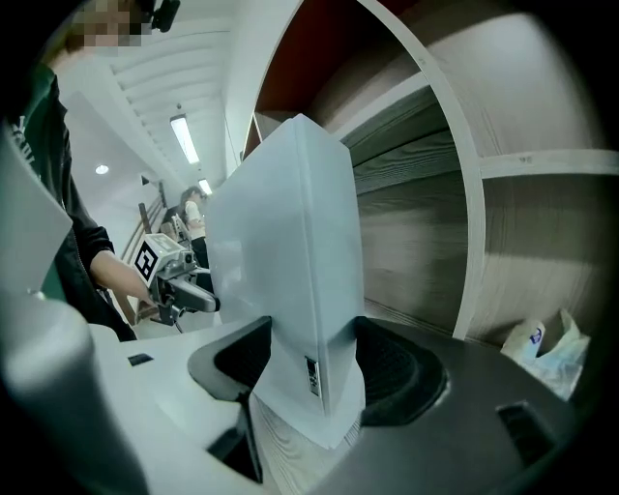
Q: Tell me the distance from the viewpoint to the box at (289,260).
A: 9.3 cm.
Q: Camera-to-point at (229,127) range?
A: 117.3 cm.
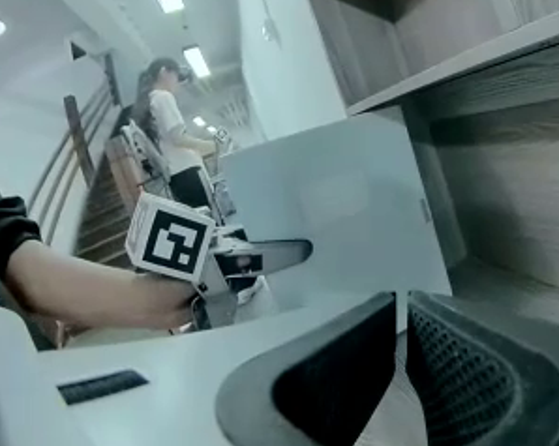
Q: Tell me the distance from the viewpoint to the point at (394,167).
A: 33.6 cm.
Q: Camera-to-point at (280,218) range?
A: 35.4 cm.
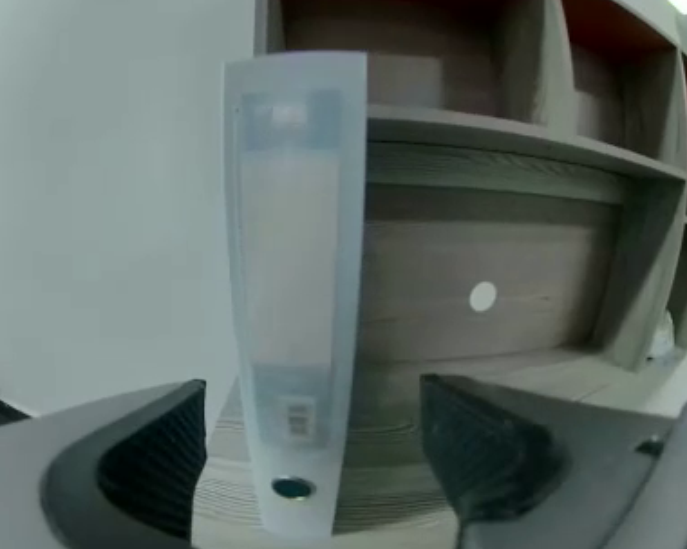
Q: Tell me the distance from the viewpoint to the point at (232,457).
A: 25.4 cm.
Q: Camera-to-point at (335,224) range?
A: 10.6 cm.
